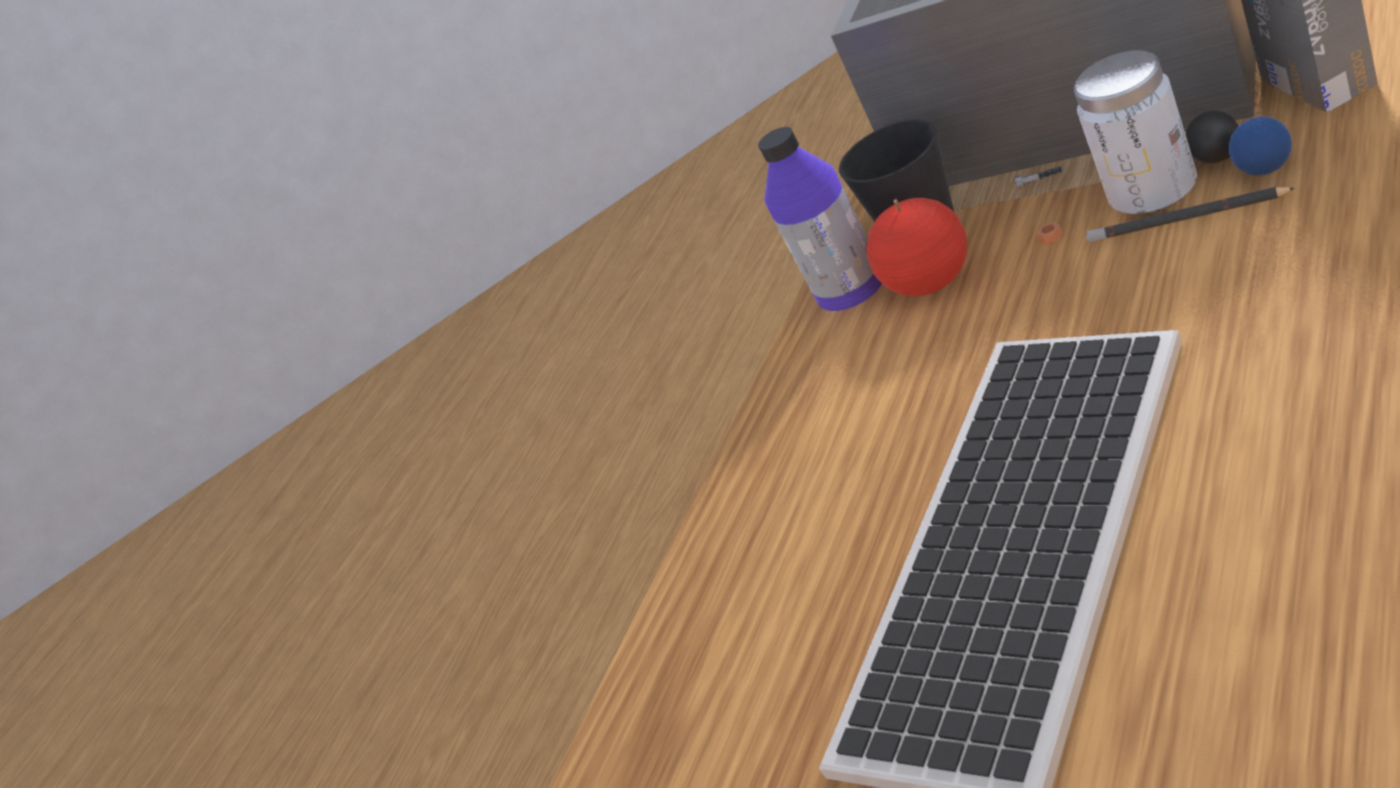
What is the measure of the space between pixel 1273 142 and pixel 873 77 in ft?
1.077

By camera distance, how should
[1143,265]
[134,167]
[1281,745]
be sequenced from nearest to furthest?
1. [1281,745]
2. [1143,265]
3. [134,167]

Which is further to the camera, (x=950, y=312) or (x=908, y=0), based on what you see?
(x=908, y=0)

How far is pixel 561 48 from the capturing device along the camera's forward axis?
3388 millimetres

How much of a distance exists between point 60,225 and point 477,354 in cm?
103.8

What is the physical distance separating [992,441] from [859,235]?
26.9cm

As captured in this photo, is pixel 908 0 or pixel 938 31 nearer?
pixel 938 31

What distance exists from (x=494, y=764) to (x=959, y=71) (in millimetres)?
1507

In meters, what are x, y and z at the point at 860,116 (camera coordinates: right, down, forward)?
(0.412, -0.712, 3.308)

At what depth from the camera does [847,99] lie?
11.213ft

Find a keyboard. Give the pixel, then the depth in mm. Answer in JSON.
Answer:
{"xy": [1009, 571], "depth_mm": 765}

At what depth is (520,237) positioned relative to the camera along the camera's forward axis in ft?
11.668

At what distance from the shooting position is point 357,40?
3192mm

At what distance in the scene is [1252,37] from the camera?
1.025m

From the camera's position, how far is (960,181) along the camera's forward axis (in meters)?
1.147

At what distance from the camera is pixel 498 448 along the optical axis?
2913mm

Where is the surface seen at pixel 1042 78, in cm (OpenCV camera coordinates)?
(28.0, -25.8, 105.4)

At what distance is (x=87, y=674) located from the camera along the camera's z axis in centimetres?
301.5

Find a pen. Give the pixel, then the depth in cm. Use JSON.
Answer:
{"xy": [1187, 213], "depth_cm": 95.7}
